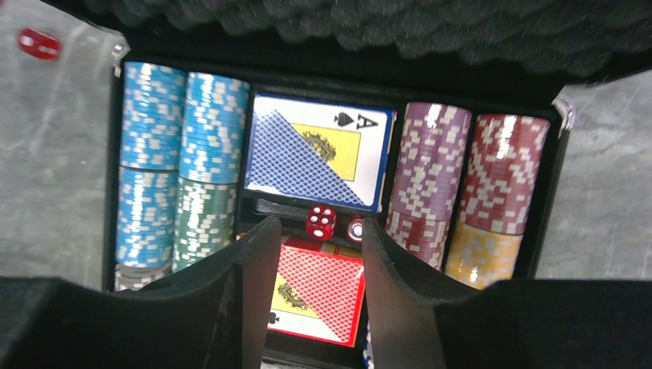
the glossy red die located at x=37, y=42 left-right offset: 219 mm to the left.
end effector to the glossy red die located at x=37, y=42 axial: 161 mm.
